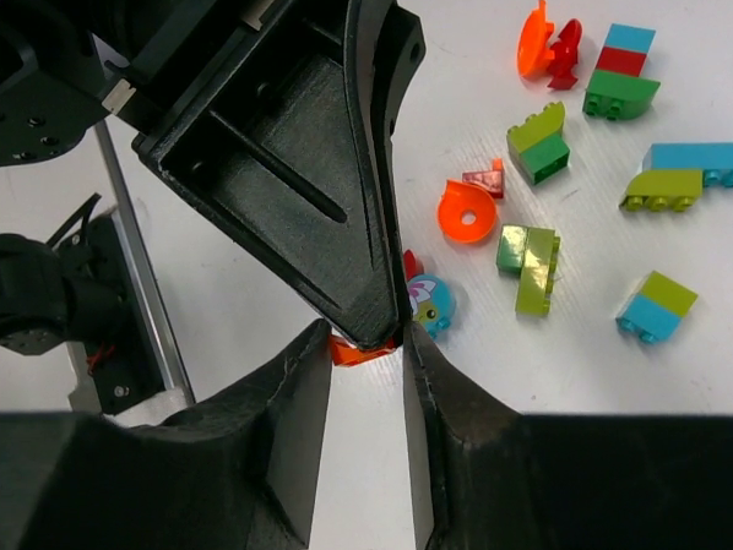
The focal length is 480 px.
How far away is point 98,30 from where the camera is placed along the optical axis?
0.178 m

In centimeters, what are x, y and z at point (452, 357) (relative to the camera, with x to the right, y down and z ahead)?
(7.0, 6.6, 38.7)

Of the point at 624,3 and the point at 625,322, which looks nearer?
the point at 625,322

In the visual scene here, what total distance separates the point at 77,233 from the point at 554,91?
1.617 feet

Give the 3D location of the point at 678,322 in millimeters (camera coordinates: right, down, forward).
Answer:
(207, 32, 310)

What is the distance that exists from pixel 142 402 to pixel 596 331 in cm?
41.5

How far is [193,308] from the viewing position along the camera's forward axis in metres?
0.476

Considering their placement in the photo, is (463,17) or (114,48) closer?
(114,48)

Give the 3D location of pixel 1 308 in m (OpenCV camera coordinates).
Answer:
(-0.266, 0.024, 0.357)

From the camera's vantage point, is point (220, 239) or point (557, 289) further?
point (220, 239)

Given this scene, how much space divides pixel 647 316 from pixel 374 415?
220 millimetres

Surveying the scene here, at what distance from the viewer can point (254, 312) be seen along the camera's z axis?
1.485 feet

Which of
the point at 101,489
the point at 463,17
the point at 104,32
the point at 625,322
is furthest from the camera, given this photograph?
the point at 463,17

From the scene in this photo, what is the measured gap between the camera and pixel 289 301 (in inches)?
17.42

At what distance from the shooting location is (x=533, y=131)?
1.181ft

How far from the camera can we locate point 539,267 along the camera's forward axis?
345 millimetres

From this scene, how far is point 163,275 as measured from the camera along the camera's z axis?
0.494m

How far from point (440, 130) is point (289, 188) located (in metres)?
0.306

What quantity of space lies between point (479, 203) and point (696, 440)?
0.362m

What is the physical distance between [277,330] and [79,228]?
26.0 cm

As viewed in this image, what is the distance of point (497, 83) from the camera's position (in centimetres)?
40.7

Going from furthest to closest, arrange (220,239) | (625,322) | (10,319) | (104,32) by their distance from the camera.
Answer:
1. (220,239)
2. (10,319)
3. (625,322)
4. (104,32)

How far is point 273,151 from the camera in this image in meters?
0.146
